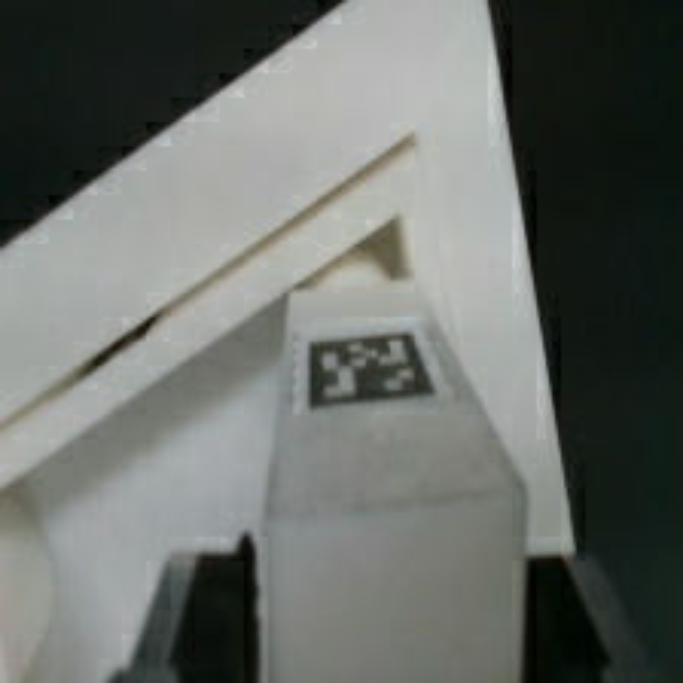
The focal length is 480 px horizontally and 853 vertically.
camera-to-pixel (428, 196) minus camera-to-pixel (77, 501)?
-1.3 in
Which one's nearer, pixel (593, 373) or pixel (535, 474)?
pixel (535, 474)
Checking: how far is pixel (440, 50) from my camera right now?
4.2 in
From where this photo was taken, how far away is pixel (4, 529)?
5.4 in
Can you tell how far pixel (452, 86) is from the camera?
4.3 in
